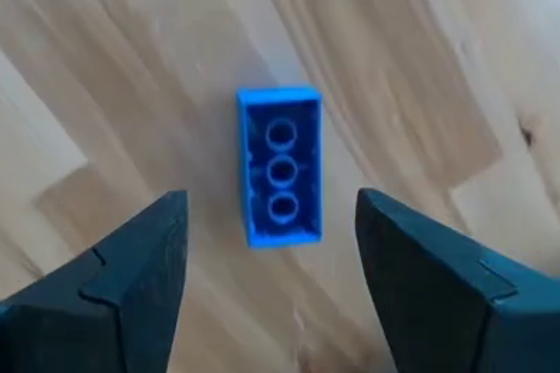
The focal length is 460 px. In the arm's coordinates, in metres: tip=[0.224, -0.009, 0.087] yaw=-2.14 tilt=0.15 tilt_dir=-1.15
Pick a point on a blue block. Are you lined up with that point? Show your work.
Blue block: pixel (279, 128)
Going straight down, the gripper lands at: (243, 128)
Error right in the image: about 0.015 m
Error up in the image: about -0.001 m
Image right, in the arm's axes = (cos(yaw), sin(yaw)) = (cos(-2.14), sin(-2.14)) = (-0.539, -0.842)
Image up, in the arm's axes = (-sin(yaw), cos(yaw)) = (0.842, -0.539)
Move = error right * image right + error up * image up = 0.015 * (-0.539, -0.842) + (-0.001) * (0.842, -0.539) = (-0.009, -0.012) m
Goal = tip + move = (0.224, -0.009) + (-0.009, -0.012) = (0.215, -0.021) m
Distance to move = sqrt((-0.009)^2 + (-0.012)^2) = 0.015 m
Lined up (within 0.02 m)? 0.015 < 0.02, so yes
